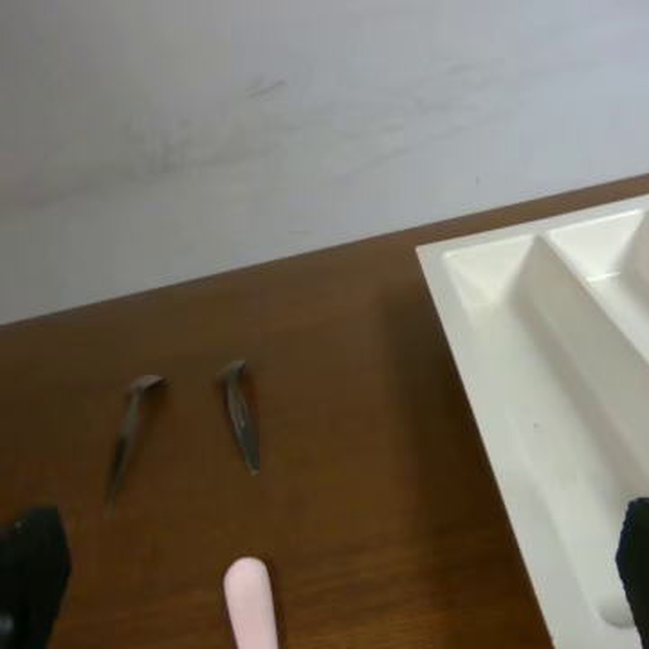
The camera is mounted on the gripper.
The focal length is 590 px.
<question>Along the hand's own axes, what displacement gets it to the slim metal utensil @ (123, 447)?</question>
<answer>left: 15.7 cm, then down: 18.3 cm, then forward: 25.7 cm</answer>
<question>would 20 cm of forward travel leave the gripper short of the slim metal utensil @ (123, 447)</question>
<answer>yes</answer>
